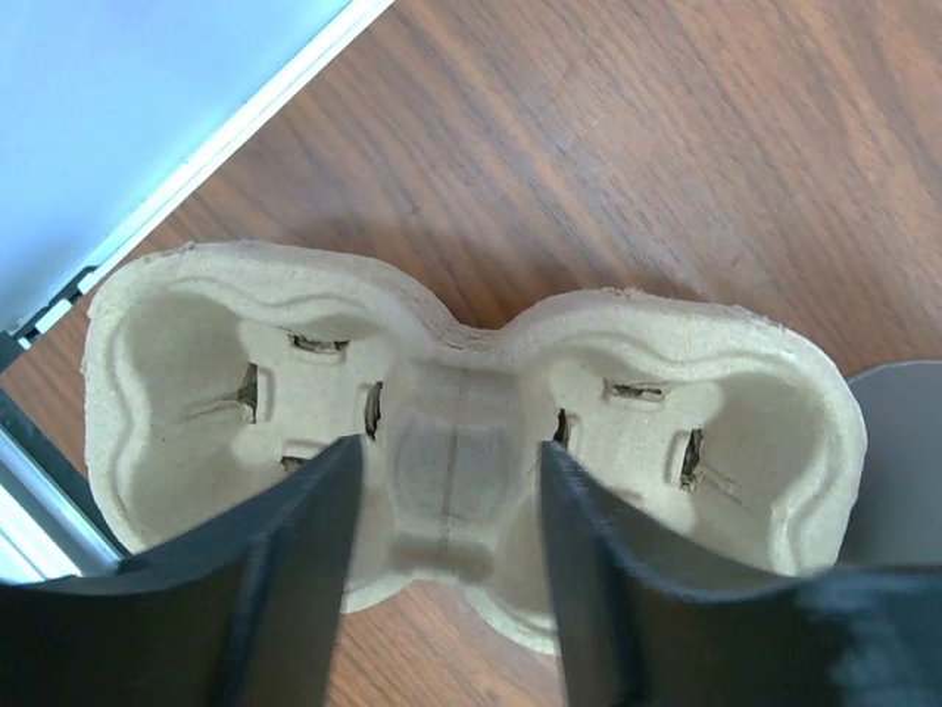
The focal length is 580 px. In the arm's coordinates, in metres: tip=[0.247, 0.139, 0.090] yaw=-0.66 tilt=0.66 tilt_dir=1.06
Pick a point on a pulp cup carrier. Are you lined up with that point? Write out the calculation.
Pulp cup carrier: pixel (457, 368)
Going straight down, the gripper lands at: (448, 452)
Error right in the picture ≈ 0.003 m
Error up in the picture ≈ 0.024 m
Picture right, in the arm's axes = (cos(yaw), sin(yaw)) = (cos(-0.66), sin(-0.66)) = (0.790, -0.613)
Picture up, in the arm's axes = (-sin(yaw), cos(yaw)) = (0.613, 0.790)
Move = error right × picture right + error up × picture up = 0.003 × (0.790, -0.613) + 0.024 × (0.613, 0.790) = (0.017, 0.017) m
Goal = tip + move = (0.247, 0.139) + (0.017, 0.017) = (0.264, 0.156) m
Length of the move = √(0.017² + 0.017²) = 0.024 m
Lined up (within 0.02 m)? 0.024 ≥ 0.02, so no
